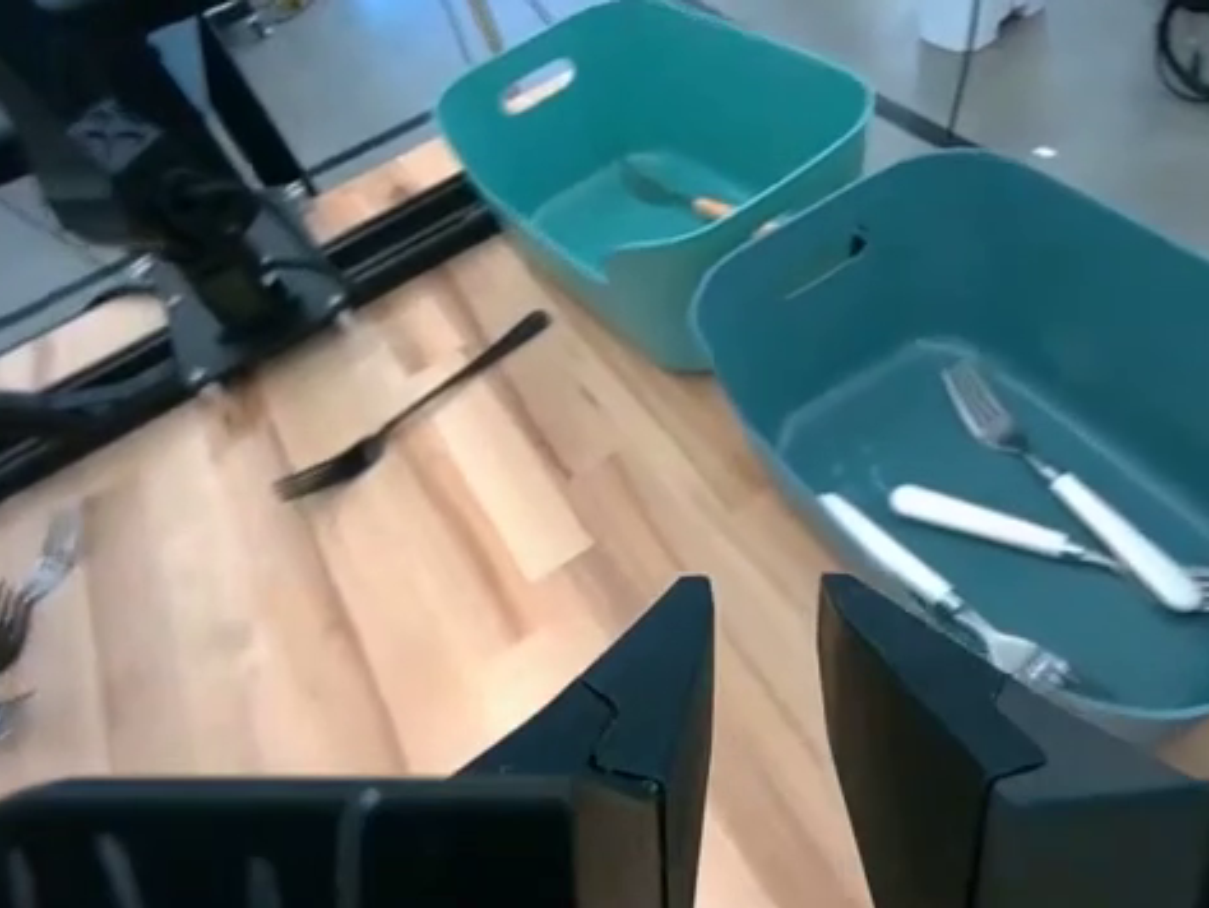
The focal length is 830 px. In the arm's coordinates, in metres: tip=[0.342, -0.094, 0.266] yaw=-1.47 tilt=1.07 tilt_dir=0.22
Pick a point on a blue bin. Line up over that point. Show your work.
Blue bin: at (1085, 460)
Spot straight below the gripper: below the image
Gap right in the image ~ 0.140 m
Gap up in the image ~ 0.220 m
Image right, in the arm's axes = (cos(yaw), sin(yaw)) = (cos(-1.47), sin(-1.47)) = (0.101, -0.995)
Image up, in the arm's axes = (-sin(yaw), cos(yaw)) = (0.995, 0.101)
Move = gap right * image right + gap up * image up = 0.140 * (0.101, -0.995) + 0.220 * (0.995, 0.101) = (0.233, -0.117) m
New position = tip + move = (0.342, -0.094) + (0.233, -0.117) = (0.575, -0.211) m
Distance to move = sqrt(0.233**2 + (-0.117)**2) = 0.261 m
Lined up to begin with (within 0.02 m)? 0.261 >= 0.02, so no
